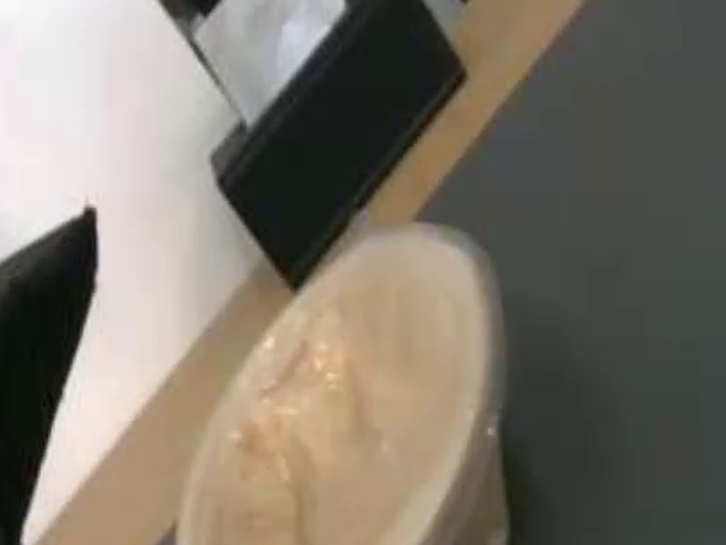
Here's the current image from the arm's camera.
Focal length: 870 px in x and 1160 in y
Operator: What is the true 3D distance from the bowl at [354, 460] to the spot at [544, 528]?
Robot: Around 3.9 inches.
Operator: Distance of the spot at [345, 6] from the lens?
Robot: Around 28.7 inches.
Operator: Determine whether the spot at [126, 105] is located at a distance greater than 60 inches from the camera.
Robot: No.
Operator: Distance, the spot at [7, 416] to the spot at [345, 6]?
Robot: Around 25.9 inches.
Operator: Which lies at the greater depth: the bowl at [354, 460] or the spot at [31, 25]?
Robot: The spot at [31, 25].
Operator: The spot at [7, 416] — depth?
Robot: Around 3.8 inches.
